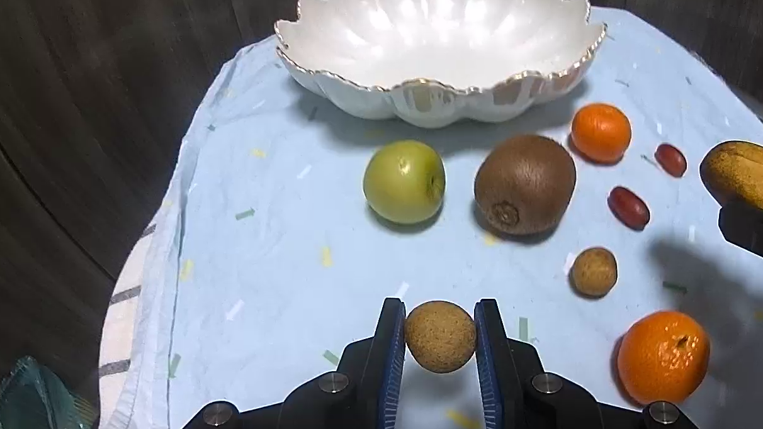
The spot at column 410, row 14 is 20 mm above the table.
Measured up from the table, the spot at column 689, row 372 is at 31 mm.
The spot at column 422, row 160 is 36 mm above the table.
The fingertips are 57 mm off the table.
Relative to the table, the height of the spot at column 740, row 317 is 0 mm.
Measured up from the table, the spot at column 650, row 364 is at 28 mm.
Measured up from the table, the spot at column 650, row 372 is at 27 mm.
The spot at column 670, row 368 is 32 mm above the table.
